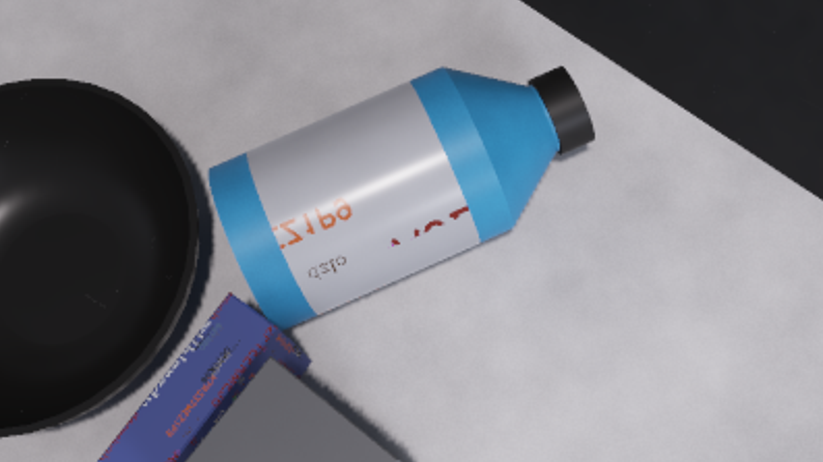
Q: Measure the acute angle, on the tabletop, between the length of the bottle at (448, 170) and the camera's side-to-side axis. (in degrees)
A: 23°
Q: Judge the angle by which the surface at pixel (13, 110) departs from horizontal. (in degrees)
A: 69°
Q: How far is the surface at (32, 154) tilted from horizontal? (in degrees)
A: 46°
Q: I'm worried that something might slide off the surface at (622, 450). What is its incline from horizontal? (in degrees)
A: 0°
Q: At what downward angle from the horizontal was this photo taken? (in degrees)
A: 71°
